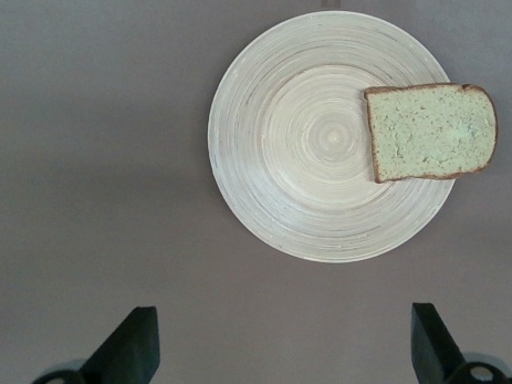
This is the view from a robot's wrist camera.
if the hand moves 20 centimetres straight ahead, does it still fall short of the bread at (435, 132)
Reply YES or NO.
YES
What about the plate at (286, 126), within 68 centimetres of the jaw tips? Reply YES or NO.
YES
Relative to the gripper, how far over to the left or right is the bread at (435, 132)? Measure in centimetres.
right by 14.6 centimetres
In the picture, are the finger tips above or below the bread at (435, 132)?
below
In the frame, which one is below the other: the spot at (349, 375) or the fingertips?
the spot at (349, 375)
